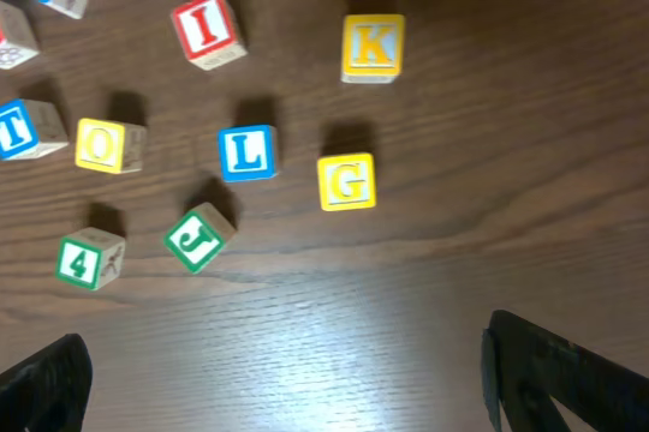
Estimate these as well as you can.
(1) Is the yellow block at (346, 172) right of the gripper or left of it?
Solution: Right, that's it.
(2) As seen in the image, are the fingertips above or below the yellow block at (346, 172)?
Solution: In the image, the fingertips are below the yellow block at (346, 172).
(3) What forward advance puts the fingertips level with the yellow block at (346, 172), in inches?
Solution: 5.3 inches in the pointing direction.
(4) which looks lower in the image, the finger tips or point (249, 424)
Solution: Point (249, 424) is lower in the image.
